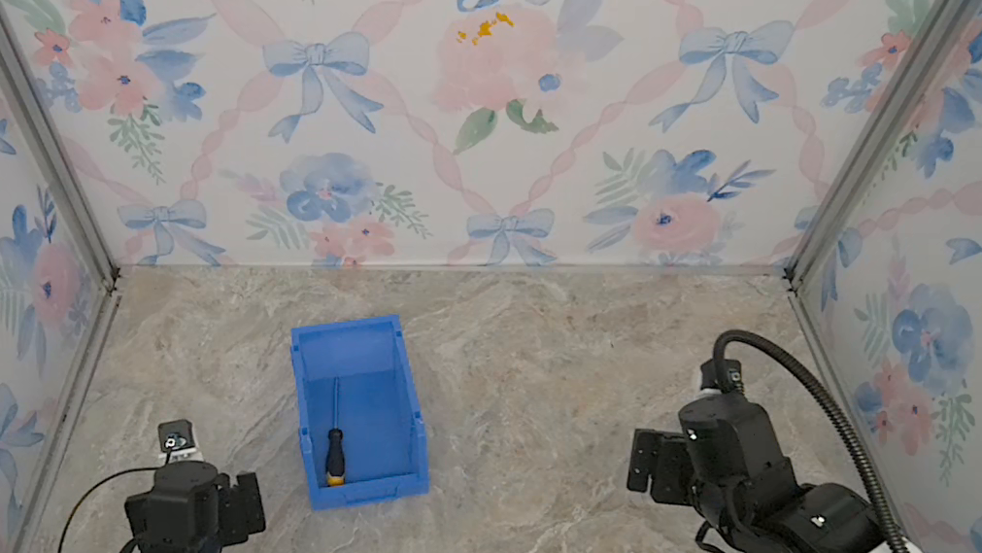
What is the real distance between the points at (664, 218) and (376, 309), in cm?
49.5
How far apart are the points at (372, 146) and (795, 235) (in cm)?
71.4
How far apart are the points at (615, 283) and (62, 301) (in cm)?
89.4
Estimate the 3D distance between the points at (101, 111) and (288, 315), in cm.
39.8
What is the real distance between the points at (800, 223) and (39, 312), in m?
1.200
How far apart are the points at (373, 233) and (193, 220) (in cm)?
29.5
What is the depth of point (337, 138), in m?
1.068
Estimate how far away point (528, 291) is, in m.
1.198
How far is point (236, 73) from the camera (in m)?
0.987
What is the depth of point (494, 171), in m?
1.107
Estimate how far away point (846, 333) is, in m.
1.113
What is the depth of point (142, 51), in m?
0.957
